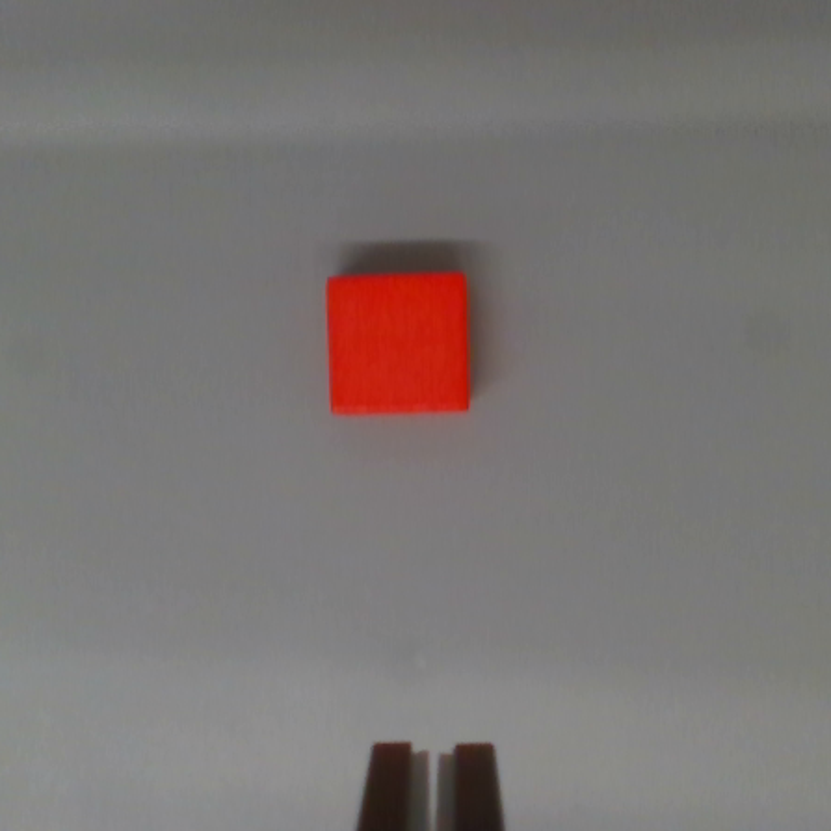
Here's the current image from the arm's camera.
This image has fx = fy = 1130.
[request] In this image, is the red block at [398, 344] narrower than 10cm?
[reply] yes
